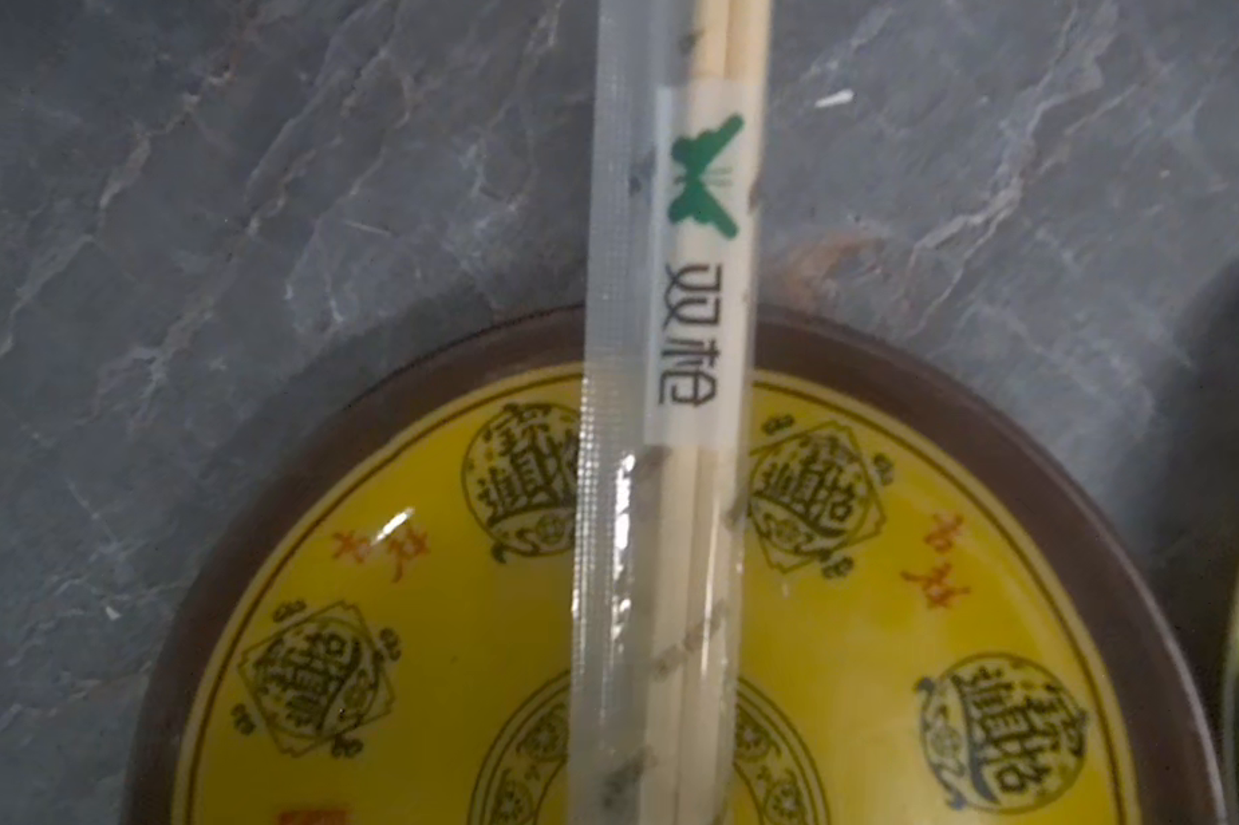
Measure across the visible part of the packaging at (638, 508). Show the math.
Actual size ~ 2.1 cm
Opposite edges: (578, 506), (740, 512)
Size in pixels = sqrt((740 - 578)**2 + (512 - 506)**2) = 162 px
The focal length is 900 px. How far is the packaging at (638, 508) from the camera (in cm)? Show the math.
Distance from the camera = focal length * actual size / size in pixels = 900 * 2.1 / 162 = 11.7 cm
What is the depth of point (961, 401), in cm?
12.0
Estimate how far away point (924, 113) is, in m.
0.14
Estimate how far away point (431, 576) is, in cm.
13.4
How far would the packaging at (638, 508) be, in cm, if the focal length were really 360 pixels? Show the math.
Distance from the camera = focal length * actual size / size in pixels = 360 * 2.1 / 162 = 4.7 cm
